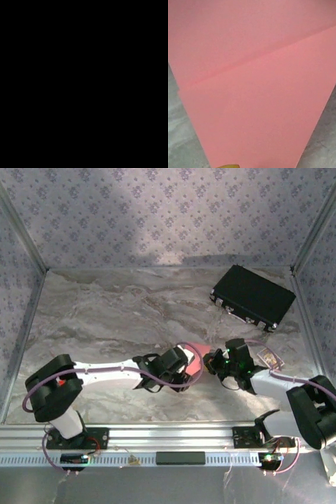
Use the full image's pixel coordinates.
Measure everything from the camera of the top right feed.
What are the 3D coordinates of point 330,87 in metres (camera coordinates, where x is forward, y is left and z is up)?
(0.098, -0.034, -0.002)

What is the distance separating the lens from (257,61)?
11.2 cm

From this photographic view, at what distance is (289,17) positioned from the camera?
107 mm

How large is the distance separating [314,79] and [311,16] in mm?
29

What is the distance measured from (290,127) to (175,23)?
0.252 ft

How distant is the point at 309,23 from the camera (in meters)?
0.102

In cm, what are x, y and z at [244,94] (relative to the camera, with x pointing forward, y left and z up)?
(11.5, 0.3, -0.5)

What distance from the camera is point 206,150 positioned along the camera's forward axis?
123 millimetres

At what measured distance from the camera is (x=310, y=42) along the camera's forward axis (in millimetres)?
102

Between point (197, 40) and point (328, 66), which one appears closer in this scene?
point (328, 66)

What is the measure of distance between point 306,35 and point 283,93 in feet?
0.094

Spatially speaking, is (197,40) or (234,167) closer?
(234,167)

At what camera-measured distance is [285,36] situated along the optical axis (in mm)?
108

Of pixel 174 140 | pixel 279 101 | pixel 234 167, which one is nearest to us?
pixel 234 167

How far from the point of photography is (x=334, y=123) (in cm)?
13.9

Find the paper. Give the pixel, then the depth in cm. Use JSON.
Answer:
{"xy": [262, 78], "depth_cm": 11.1}

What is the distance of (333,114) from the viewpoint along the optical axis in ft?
0.458

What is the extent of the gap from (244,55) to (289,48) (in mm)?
23
